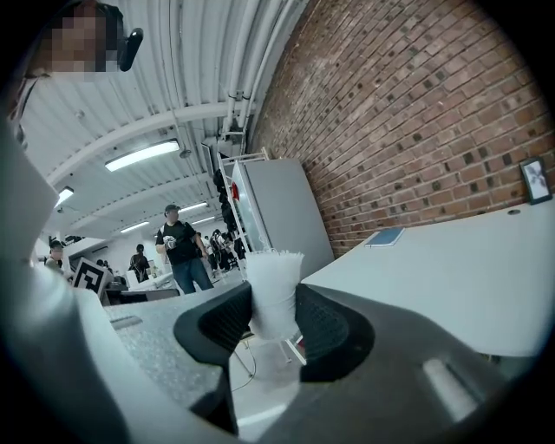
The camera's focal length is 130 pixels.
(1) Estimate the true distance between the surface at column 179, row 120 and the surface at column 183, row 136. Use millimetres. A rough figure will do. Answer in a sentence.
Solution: I'd say 565 mm.
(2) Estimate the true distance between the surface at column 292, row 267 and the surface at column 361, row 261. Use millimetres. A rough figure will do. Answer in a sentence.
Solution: I'd say 513 mm.
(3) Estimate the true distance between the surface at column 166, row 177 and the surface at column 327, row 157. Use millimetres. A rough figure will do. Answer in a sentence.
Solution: I'd say 3490 mm.
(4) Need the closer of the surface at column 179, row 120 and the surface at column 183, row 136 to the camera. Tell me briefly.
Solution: Looks like the surface at column 179, row 120.
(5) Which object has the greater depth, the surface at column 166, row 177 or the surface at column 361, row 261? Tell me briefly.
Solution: Probably the surface at column 166, row 177.
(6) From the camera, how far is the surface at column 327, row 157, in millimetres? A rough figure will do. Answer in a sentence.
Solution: Its depth is about 876 mm.
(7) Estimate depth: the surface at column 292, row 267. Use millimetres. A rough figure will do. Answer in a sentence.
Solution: The surface at column 292, row 267 sits about 94 mm away.
